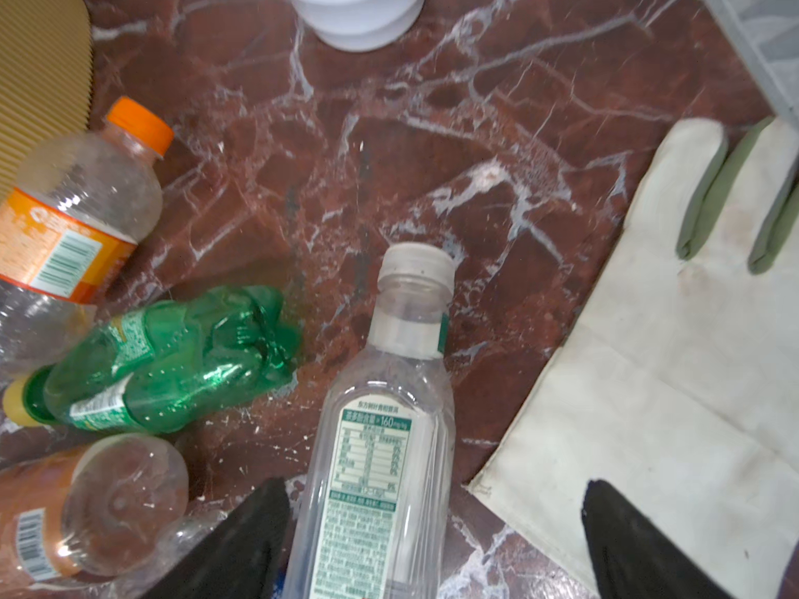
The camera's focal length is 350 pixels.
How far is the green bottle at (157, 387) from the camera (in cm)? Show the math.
Physical size ≈ 6.5 cm
Opposite edges: (131, 312), (173, 431)
Apparent size = √((173 - 131)² + (431 - 312)²) = 126 px
Depth = focal length · physical size / apparent size = 350 · 6.5 / 126 = 18.1 cm
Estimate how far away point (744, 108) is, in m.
0.21
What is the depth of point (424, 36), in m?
0.25
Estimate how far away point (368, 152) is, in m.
0.23
